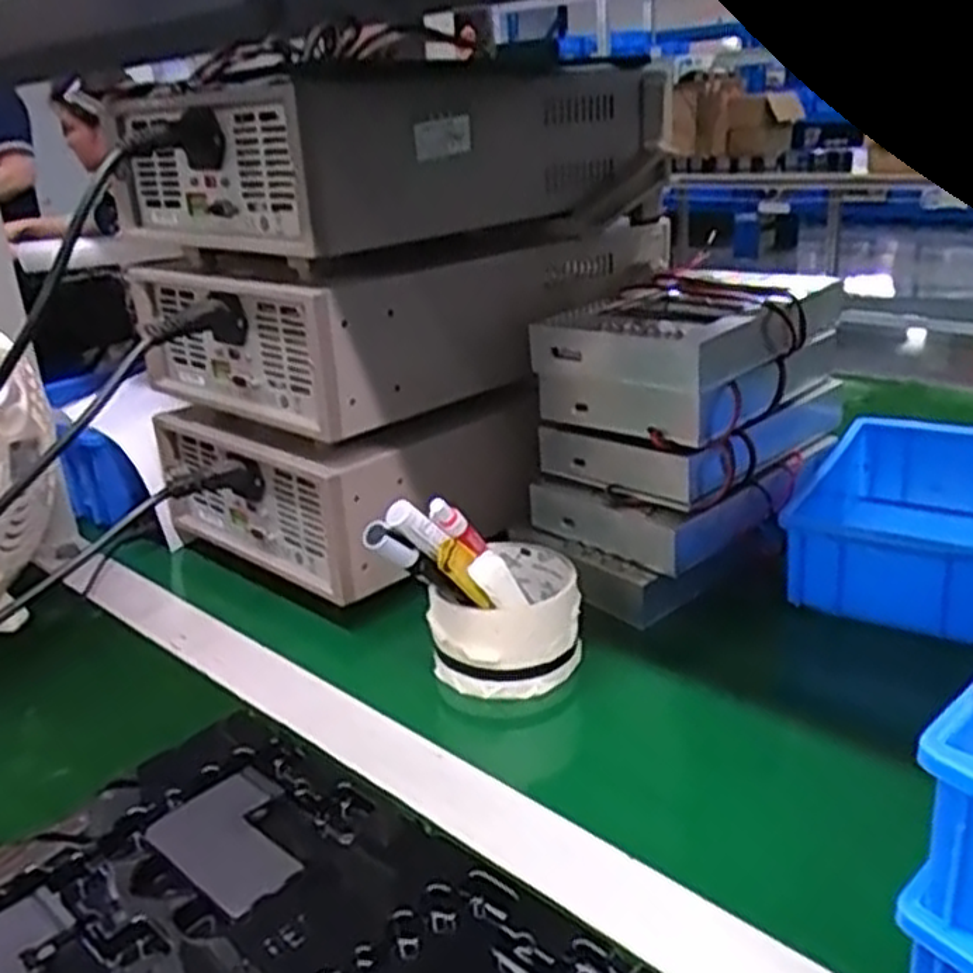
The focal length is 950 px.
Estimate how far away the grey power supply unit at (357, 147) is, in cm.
66.7
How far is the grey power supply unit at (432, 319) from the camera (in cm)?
69.0
